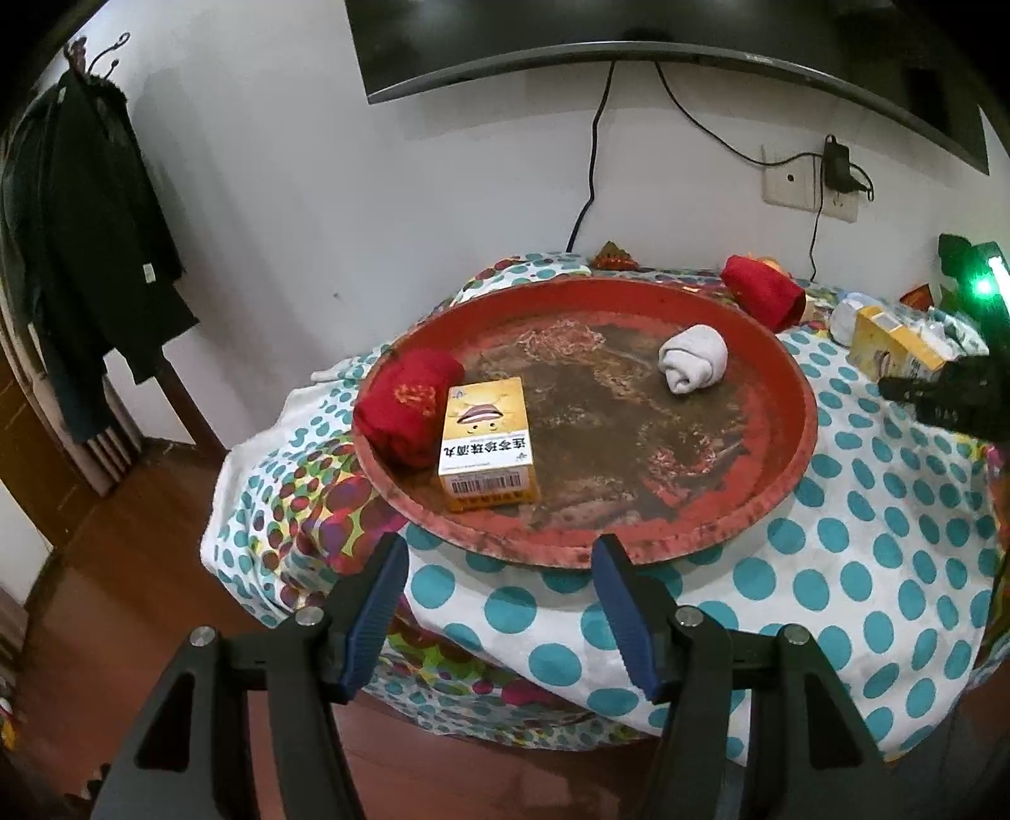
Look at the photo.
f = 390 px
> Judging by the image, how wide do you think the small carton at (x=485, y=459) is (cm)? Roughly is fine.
5 cm.
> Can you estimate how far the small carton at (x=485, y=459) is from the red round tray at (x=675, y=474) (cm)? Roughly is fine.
11 cm.
